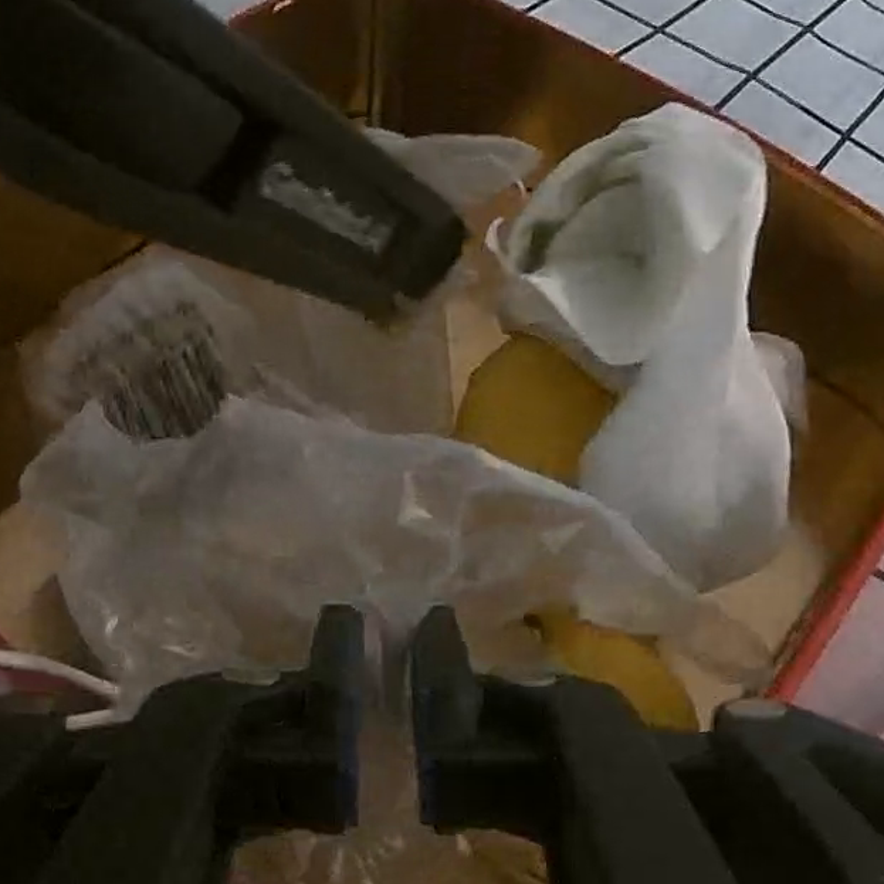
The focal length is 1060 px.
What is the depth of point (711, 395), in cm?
17.4
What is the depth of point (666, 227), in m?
0.168
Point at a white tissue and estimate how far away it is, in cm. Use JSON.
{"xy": [626, 257], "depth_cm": 17.9}
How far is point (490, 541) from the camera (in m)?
0.149
